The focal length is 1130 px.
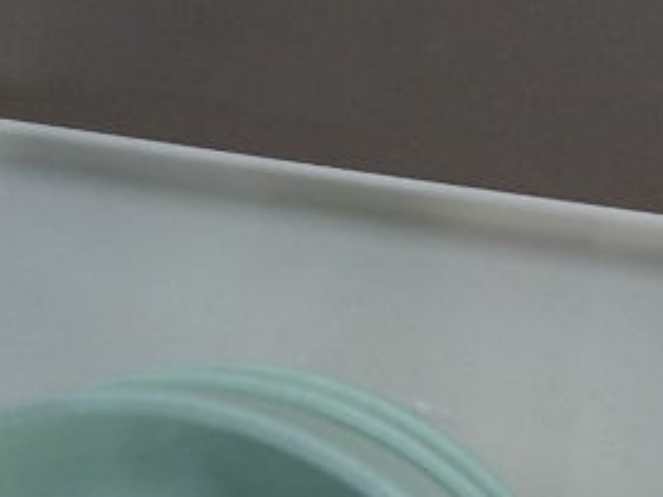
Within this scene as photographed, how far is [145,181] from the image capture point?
25.8 cm

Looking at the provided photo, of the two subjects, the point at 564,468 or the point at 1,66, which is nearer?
the point at 564,468

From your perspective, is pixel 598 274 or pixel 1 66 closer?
pixel 598 274

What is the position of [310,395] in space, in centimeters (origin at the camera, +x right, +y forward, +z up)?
(-0.4, 24.5, -3.2)

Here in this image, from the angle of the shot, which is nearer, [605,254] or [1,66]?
[605,254]

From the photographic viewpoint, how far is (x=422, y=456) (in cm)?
23.7

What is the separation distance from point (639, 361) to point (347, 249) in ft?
0.22

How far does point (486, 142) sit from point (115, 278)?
0.290ft

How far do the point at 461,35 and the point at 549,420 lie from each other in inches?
3.31

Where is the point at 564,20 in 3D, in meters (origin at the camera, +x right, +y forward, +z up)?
(0.049, 0.234, 0.048)

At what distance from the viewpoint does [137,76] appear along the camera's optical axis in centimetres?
26.1

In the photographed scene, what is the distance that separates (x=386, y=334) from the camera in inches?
9.56

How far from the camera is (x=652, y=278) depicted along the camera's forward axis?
0.23 m

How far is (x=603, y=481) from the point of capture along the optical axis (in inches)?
9.02

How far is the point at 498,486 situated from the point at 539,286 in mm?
43

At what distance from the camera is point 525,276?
0.768 ft

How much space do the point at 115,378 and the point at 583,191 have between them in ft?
0.37

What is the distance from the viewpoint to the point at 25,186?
0.27 m

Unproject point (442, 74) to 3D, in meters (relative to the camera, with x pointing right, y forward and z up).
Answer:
(0.024, 0.241, 0.038)

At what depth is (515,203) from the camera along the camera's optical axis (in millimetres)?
231

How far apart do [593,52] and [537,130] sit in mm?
20
